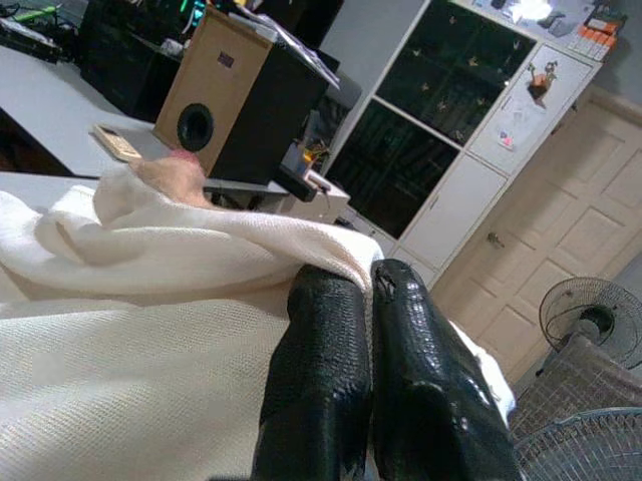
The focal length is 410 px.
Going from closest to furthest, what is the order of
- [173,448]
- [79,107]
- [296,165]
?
[173,448], [79,107], [296,165]

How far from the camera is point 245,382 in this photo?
0.092m

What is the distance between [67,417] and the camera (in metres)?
0.086

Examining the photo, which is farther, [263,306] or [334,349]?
[263,306]

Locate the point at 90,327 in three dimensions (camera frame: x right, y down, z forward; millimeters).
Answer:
(-61, 22, 107)

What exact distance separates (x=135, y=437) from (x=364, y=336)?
5.6cm

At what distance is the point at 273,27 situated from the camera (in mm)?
875

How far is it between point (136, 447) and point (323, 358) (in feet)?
0.176

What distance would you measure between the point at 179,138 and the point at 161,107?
15.3 centimetres

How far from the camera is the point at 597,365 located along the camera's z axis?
105.3 centimetres

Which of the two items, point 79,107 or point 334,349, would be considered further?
point 79,107

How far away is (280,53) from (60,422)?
0.863 meters

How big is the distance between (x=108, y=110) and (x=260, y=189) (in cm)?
39.0

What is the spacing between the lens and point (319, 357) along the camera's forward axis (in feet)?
0.198

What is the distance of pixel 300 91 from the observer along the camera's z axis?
0.943m

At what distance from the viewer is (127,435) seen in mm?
86

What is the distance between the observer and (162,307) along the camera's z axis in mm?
106

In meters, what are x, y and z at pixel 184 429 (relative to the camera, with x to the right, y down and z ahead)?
(-0.030, 0.040, 0.087)

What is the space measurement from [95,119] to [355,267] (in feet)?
3.098

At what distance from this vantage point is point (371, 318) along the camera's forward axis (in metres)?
0.075

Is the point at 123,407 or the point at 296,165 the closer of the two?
the point at 123,407

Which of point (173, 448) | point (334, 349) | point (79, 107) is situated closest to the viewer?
point (334, 349)

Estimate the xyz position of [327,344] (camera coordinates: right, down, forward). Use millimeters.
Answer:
(1, 16, 62)
